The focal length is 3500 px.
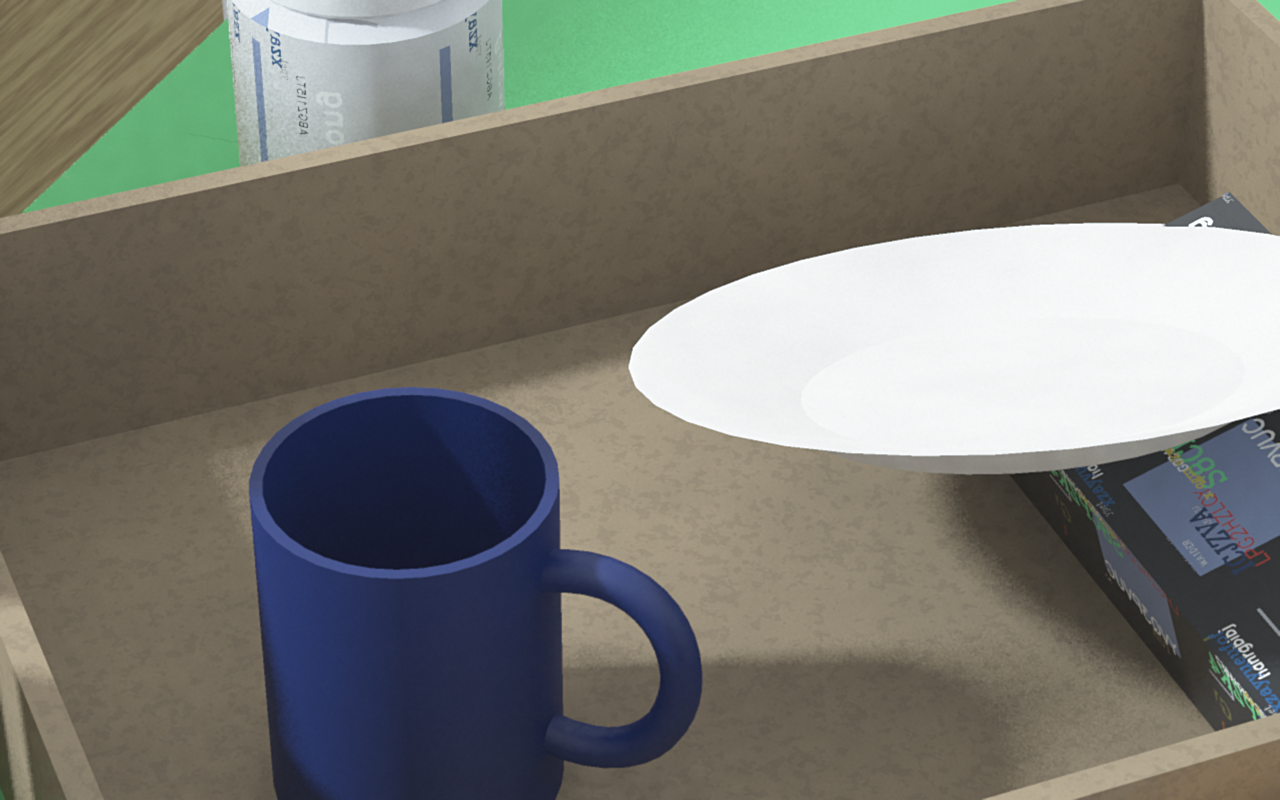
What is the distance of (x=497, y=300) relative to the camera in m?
0.979

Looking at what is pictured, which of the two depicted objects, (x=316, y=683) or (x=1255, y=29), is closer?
(x=316, y=683)

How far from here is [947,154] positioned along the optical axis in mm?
1013

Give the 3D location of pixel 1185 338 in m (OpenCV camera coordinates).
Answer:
(0.138, -0.016, 0.884)

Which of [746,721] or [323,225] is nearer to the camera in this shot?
[746,721]

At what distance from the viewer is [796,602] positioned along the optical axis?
2.945ft

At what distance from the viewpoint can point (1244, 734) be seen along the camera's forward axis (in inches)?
29.57

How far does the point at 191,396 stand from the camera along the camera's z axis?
37.68 inches

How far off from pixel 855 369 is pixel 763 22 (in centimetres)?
27.5

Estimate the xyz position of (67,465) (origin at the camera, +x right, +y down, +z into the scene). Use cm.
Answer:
(-15.4, 1.8, 94.3)

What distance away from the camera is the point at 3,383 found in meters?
0.931

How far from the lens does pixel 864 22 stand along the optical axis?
1136mm

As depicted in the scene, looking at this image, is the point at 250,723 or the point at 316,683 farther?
the point at 250,723

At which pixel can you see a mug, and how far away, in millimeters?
[441, 636], 778 millimeters

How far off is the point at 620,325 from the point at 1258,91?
194 millimetres

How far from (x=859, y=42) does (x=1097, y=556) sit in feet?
0.579

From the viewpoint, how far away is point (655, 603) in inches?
30.96

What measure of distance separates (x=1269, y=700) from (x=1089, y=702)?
2.67 inches
